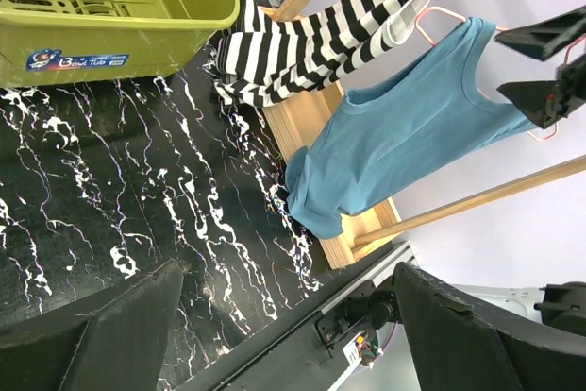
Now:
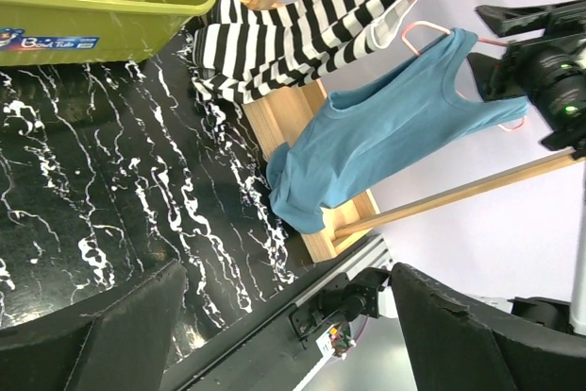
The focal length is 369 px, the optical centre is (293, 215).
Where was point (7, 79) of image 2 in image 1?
[45, 97]
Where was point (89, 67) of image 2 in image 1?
[119, 83]
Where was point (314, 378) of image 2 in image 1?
[341, 387]
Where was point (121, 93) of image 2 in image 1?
[149, 107]
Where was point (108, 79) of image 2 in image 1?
[138, 94]
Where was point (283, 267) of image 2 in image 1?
[308, 275]
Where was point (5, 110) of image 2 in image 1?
[43, 126]
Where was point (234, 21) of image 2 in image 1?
[257, 30]
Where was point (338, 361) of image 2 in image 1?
[365, 370]
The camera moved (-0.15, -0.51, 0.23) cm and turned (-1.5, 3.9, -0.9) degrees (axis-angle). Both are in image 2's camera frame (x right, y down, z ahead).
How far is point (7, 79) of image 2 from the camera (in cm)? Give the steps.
Same point in image 1: (45, 97)
Lens distortion: small
Without the rotation = (45, 97) rotated by (1.5, -3.9, 0.9) degrees = (6, 76)
Disparity in y = 76 - 79 = -3 px, too small to triangulate
Depth: about 45.6 cm
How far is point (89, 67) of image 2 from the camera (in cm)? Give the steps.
Same point in image 1: (119, 83)
Lens distortion: small
Without the rotation = (119, 83) rotated by (1.5, -3.9, 0.9) degrees = (88, 64)
Disparity in y = 64 - 67 = -3 px, too small to triangulate
Depth: about 53.6 cm
